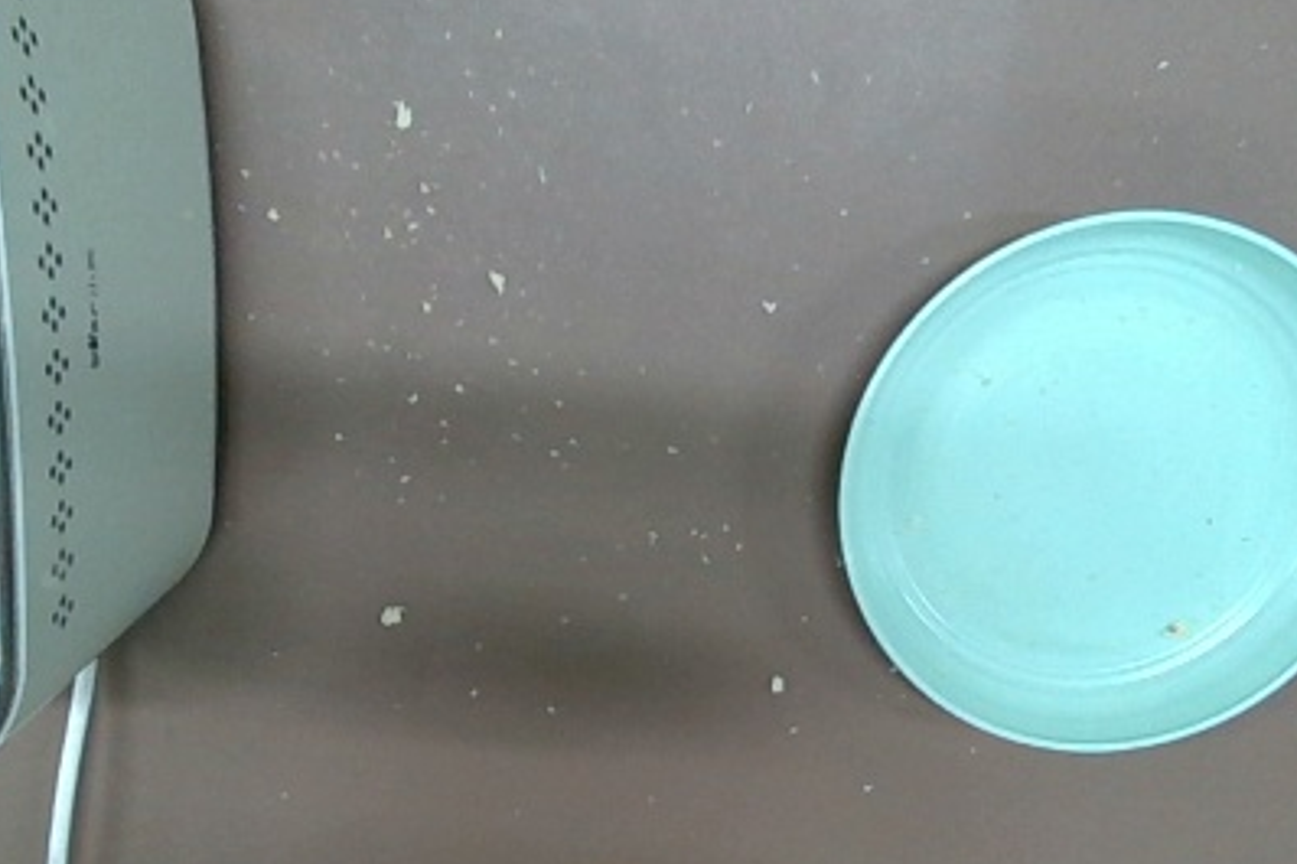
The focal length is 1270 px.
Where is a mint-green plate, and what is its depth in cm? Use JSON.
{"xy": [1122, 458], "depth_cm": 46.6}
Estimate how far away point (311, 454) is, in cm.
47.4
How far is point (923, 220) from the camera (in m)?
0.449
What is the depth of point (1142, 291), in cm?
44.7
